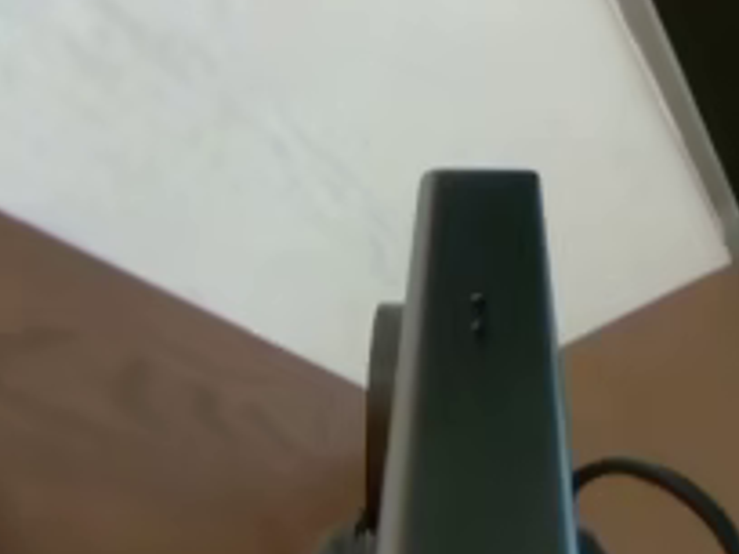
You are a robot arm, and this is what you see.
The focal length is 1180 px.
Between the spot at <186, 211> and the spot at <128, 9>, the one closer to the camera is the spot at <128, 9>.
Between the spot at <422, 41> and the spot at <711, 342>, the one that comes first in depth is the spot at <422, 41>.
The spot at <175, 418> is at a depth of 30.4 inches.
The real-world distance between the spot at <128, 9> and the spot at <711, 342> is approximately 29.5 inches.
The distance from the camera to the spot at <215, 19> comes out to 23.8 inches.
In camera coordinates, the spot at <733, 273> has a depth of 45.4 inches.
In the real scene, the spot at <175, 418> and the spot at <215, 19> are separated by 11.0 inches, point to point.
